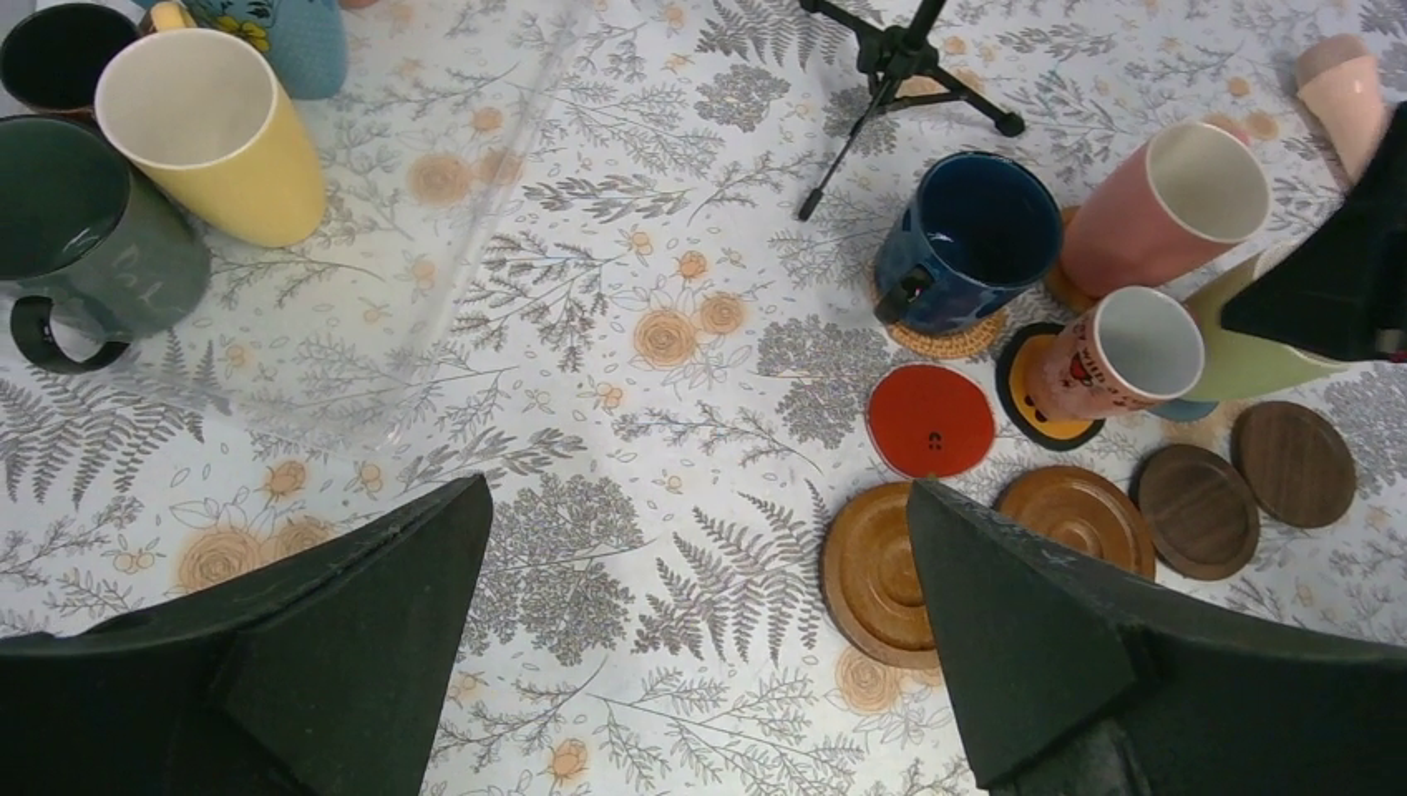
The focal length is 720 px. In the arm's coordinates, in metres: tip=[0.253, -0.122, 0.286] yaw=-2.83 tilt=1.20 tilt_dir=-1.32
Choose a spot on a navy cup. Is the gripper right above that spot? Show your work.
Navy cup: at (969, 249)
Spot straight below the gripper: (630, 590)
Offset right in the image ≈ 0.222 m
Offset up in the image ≈ 0.227 m
Image right, in the arm's axes = (cos(yaw), sin(yaw)) = (cos(-2.83), sin(-2.83)) = (-0.952, -0.307)
Image up, in the arm's axes = (-sin(yaw), cos(yaw)) = (0.307, -0.952)
Move = offset right · image right + offset up · image up = 0.222 · (-0.952, -0.307) + 0.227 · (0.307, -0.952) = (-0.142, -0.284) m
New position = tip + move = (0.253, -0.122) + (-0.142, -0.284) = (0.111, -0.406) m
Length of the move = √((-0.142)² + (-0.284)²) = 0.318 m
Lined up (within 0.02 m)? 0.318 ≥ 0.02, so no
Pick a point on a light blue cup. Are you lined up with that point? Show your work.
Light blue cup: at (291, 48)
Spot straight below the gripper: (630, 590)
Offset right in the image ≈ -0.213 m
Offset up in the image ≈ 0.303 m
Image right, in the arm's axes = (cos(yaw), sin(yaw)) = (cos(-2.83), sin(-2.83)) = (-0.952, -0.307)
Image up, in the arm's axes = (-sin(yaw), cos(yaw)) = (0.307, -0.952)
Move = offset right · image right + offset up · image up = -0.213 · (-0.952, -0.307) + 0.303 · (0.307, -0.952) = (0.296, -0.223) m
New position = tip + move = (0.253, -0.122) + (0.296, -0.223) = (0.549, -0.345) m
Length of the move = √(0.296² + (-0.223)²) = 0.371 m
Lined up (within 0.02 m)? 0.371 ≥ 0.02, so no
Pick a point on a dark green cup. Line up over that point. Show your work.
Dark green cup: at (105, 257)
Spot straight below the gripper: (630, 590)
Offset right in the image ≈ -0.262 m
Offset up in the image ≈ 0.145 m
Image right, in the arm's axes = (cos(yaw), sin(yaw)) = (cos(-2.83), sin(-2.83)) = (-0.952, -0.307)
Image up, in the arm's axes = (-sin(yaw), cos(yaw)) = (0.307, -0.952)
Move = offset right · image right + offset up · image up = -0.262 · (-0.952, -0.307) + 0.145 · (0.307, -0.952) = (0.294, -0.058) m
New position = tip + move = (0.253, -0.122) + (0.294, -0.058) = (0.547, -0.180) m
Length of the move = √(0.294² + (-0.058)²) = 0.300 m
Lined up to begin with (within 0.02 m)? 0.300 ≥ 0.02, so no
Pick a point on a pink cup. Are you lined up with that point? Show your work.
Pink cup: at (1170, 241)
Spot straight below the gripper: (630, 590)
Offset right in the image ≈ 0.304 m
Offset up in the image ≈ 0.193 m
Image right, in the arm's axes = (cos(yaw), sin(yaw)) = (cos(-2.83), sin(-2.83)) = (-0.952, -0.307)
Image up, in the arm's axes = (-sin(yaw), cos(yaw)) = (0.307, -0.952)
Move = offset right · image right + offset up · image up = 0.304 · (-0.952, -0.307) + 0.193 · (0.307, -0.952) = (-0.230, -0.277) m
New position = tip + move = (0.253, -0.122) + (-0.230, -0.277) = (0.023, -0.399) m
Length of the move = √((-0.230)² + (-0.277)²) = 0.360 m
Lined up (within 0.02 m)? 0.360 ≥ 0.02, so no
